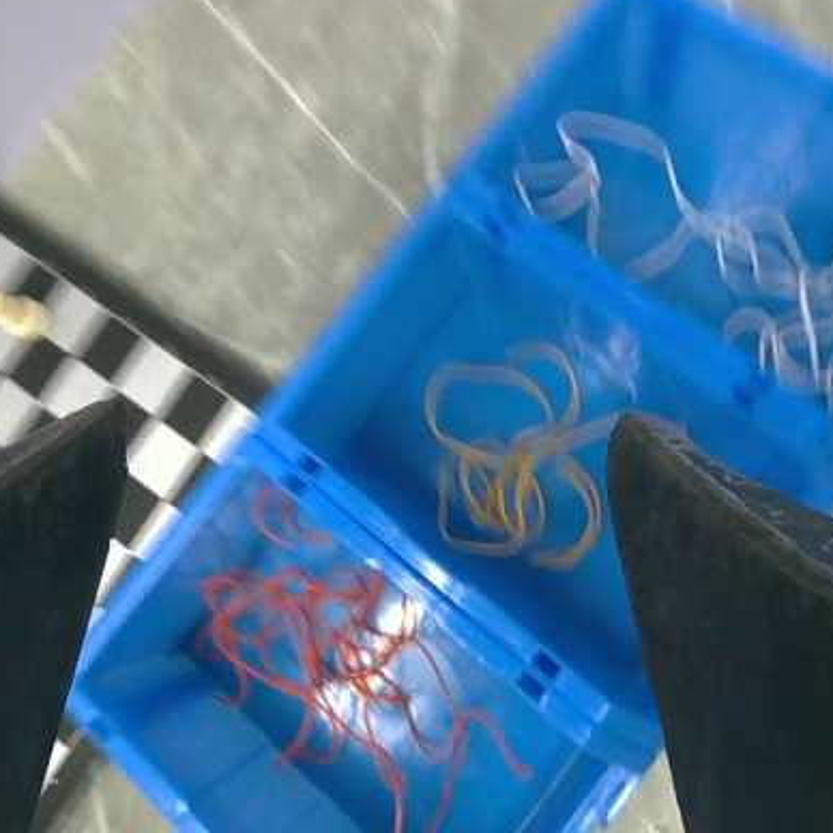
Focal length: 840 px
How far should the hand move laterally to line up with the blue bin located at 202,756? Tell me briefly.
Best guess: 0.089 m to the left.
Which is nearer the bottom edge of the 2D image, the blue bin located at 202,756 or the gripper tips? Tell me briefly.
The blue bin located at 202,756 is closer to the bottom edge than the gripper tips.
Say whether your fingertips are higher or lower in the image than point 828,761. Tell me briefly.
The fingertips are higher in the image.
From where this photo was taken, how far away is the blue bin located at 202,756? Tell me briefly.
About 0.404 m from the camera.
